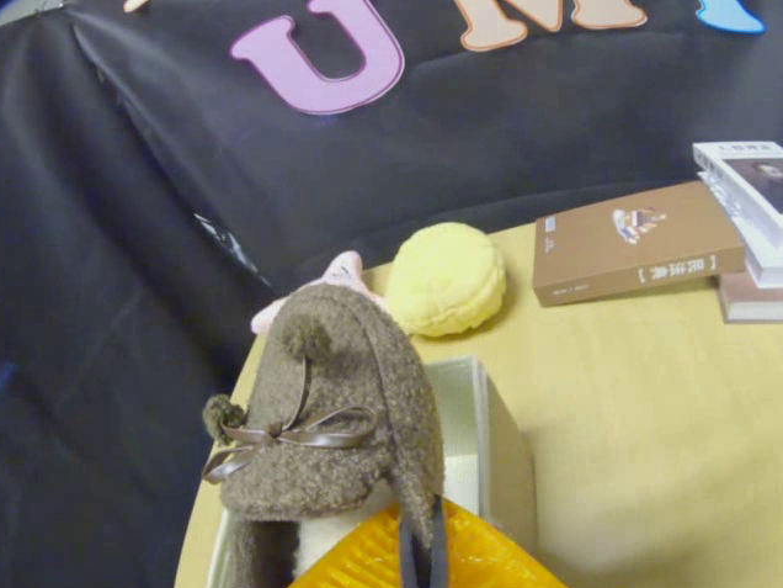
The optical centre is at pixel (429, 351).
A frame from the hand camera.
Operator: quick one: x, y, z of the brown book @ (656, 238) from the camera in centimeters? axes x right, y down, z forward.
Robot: (27.2, -15.3, 40.8)
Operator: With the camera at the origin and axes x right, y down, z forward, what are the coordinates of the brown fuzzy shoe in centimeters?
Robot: (-3.6, 3.7, 13.4)
